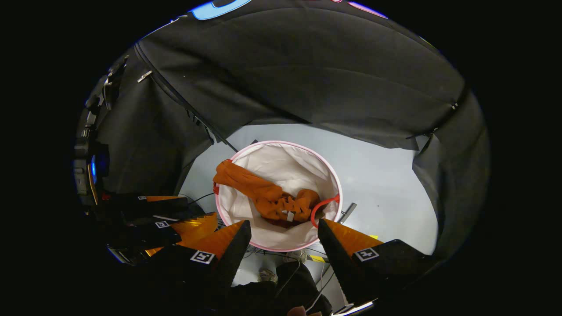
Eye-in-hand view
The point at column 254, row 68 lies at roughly 49.1cm from the camera.
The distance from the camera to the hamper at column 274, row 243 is 31.5cm.
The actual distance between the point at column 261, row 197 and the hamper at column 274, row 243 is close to 19.7cm.
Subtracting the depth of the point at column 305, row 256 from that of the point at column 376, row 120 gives 12.0cm.
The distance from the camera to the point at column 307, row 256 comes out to 53.7cm.
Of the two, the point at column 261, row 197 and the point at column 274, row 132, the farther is the point at column 274, row 132.
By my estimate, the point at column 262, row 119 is 99.9cm from the camera.
